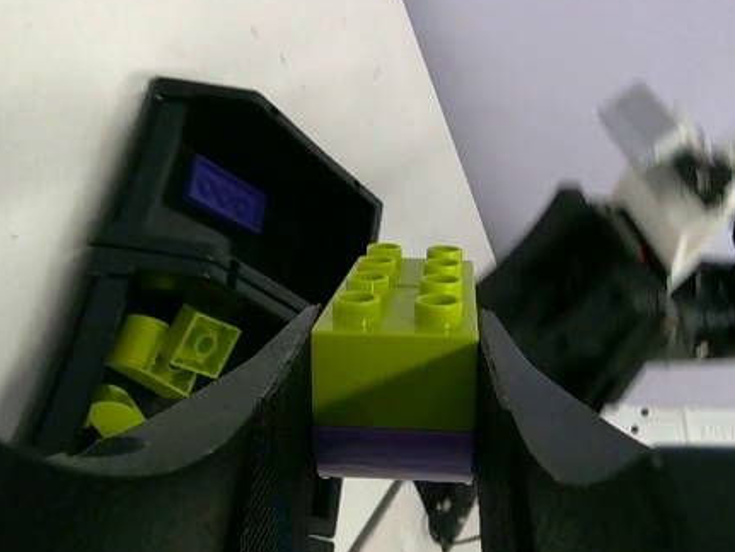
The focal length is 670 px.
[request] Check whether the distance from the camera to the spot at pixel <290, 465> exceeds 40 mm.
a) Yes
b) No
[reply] a
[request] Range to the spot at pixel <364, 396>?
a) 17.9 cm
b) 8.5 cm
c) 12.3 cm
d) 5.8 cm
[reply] c
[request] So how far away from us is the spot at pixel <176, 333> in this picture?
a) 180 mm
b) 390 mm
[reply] b
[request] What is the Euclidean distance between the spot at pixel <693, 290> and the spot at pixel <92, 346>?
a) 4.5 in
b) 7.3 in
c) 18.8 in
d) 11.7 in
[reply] d
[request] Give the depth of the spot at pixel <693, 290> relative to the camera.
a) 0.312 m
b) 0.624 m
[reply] a
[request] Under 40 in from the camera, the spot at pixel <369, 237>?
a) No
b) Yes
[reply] b
